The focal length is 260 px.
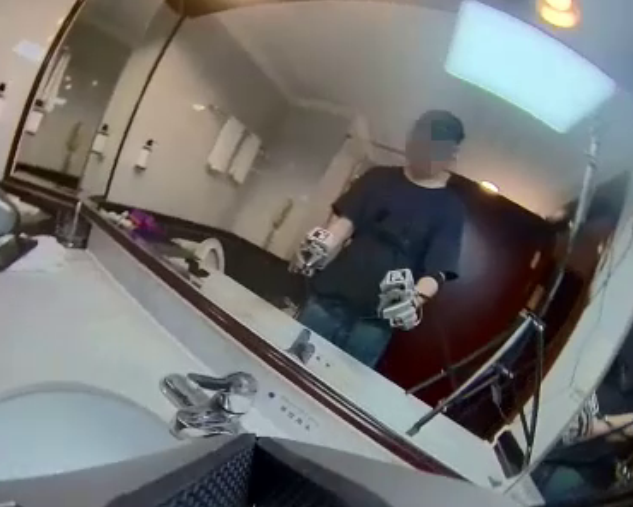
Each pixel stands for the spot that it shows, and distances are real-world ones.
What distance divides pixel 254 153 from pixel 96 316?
168.3cm

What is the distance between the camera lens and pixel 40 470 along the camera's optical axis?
116mm

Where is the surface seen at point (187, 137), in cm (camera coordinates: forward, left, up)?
(140.2, 73.6, 72.6)

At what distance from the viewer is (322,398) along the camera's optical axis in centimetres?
36.5

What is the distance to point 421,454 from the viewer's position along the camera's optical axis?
0.31 meters

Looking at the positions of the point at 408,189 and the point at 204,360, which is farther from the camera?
the point at 408,189

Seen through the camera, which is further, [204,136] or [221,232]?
[221,232]

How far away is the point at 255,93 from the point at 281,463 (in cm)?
209.1

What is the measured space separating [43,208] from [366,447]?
125.5cm

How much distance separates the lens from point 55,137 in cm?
83.3

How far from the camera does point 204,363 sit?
44.8cm

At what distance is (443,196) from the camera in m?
1.00

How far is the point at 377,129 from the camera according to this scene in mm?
2003

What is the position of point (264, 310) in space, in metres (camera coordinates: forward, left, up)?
(0.965, 0.198, -0.220)

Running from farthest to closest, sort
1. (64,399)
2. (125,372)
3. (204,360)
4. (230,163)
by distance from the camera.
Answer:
(230,163) → (204,360) → (125,372) → (64,399)

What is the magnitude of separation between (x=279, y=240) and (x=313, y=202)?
38.3 cm

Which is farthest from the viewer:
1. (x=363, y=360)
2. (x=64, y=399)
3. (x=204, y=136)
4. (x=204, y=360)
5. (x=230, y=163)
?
(x=230, y=163)

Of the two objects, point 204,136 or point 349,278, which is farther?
point 204,136

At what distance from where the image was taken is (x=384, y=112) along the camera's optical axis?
186.7 centimetres

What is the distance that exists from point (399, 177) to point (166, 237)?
1367mm

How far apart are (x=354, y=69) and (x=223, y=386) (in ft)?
6.39

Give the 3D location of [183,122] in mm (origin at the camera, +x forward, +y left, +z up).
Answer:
(1345, 730, 801)

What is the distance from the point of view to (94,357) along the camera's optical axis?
1.016 feet
